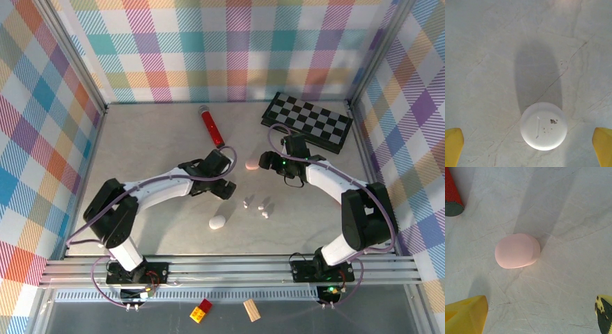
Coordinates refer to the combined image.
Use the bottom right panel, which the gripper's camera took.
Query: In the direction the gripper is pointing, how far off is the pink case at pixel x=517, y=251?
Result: approx. 7.8 cm
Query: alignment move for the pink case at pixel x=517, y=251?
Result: 2.7 cm to the left, then 0.1 cm up
